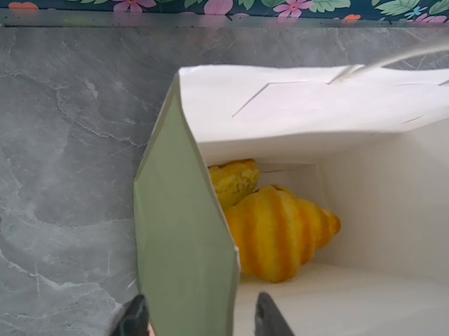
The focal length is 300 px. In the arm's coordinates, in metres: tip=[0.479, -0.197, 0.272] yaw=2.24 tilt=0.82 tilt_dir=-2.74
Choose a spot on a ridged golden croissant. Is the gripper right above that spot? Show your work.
Ridged golden croissant: pixel (279, 225)
Where the gripper would land: (201, 313)
Error right in the picture ≈ 0.111 m
Error up in the picture ≈ 0.034 m
Picture right, in the arm's axes = (cos(yaw), sin(yaw)) = (cos(2.24), sin(2.24)) = (-0.620, 0.784)
Picture up, in the arm's axes = (-sin(yaw), cos(yaw)) = (-0.784, -0.620)
Move = error right × picture right + error up × picture up = 0.111 × (-0.620, 0.784) + 0.034 × (-0.784, -0.620) = (-0.095, 0.066) m
Target = tip + move = (0.479, -0.197) + (-0.095, 0.066) = (0.384, -0.131) m
Length of the move = √((-0.095)² + 0.066²) = 0.116 m
Lined up (within 0.02 m)? 0.116 ≥ 0.02, so no
